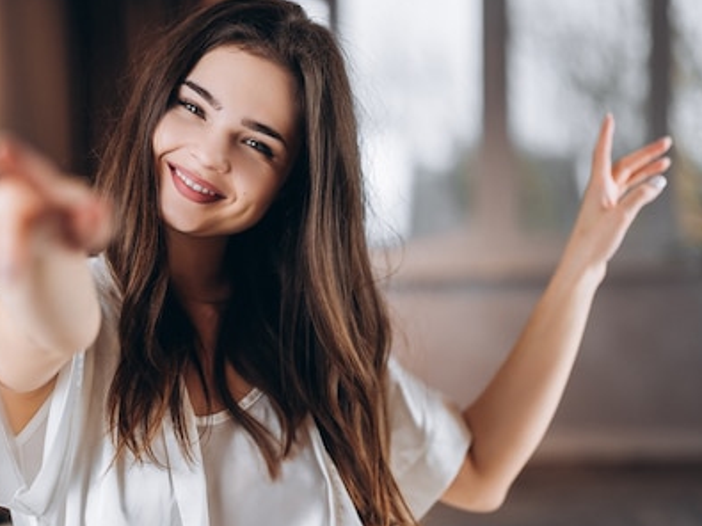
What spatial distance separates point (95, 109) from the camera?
16.9 feet

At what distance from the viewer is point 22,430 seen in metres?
1.24

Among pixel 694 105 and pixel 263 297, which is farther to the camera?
pixel 694 105

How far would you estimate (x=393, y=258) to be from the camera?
19.2ft

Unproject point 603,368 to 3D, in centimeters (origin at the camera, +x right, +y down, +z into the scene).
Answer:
(111, 47, 556)

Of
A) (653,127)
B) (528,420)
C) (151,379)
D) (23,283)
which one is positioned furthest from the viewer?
(653,127)

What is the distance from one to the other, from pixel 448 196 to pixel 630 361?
3.54ft

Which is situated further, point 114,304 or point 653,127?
point 653,127

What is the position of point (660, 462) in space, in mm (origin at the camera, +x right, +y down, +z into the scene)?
(1338, 867, 5482)

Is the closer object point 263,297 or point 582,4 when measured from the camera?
point 263,297

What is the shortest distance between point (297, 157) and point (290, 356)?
0.23 metres

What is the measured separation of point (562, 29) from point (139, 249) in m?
4.48

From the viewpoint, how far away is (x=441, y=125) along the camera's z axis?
561cm

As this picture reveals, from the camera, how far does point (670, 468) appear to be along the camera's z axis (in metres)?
5.39

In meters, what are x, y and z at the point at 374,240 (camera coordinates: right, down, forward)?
(0.03, -0.03, 1.89)

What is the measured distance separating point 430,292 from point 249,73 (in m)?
4.30

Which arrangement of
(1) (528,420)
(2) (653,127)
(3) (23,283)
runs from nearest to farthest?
(3) (23,283), (1) (528,420), (2) (653,127)

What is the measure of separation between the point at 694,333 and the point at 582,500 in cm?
108

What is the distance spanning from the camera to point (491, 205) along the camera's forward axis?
562cm

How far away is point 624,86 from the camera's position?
5533mm

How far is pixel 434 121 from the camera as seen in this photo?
18.4ft

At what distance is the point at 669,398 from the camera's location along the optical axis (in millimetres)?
5568

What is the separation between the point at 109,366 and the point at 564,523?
3.50 meters
